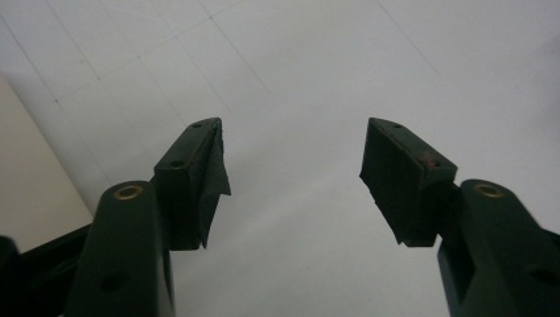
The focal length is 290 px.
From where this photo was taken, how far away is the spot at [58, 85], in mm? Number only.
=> 192
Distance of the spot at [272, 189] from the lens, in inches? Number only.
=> 7.6
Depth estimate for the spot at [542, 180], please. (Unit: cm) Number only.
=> 21.5
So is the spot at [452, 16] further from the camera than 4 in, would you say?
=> yes
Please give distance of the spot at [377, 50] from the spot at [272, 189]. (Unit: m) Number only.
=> 0.136
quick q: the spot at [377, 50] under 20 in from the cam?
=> yes
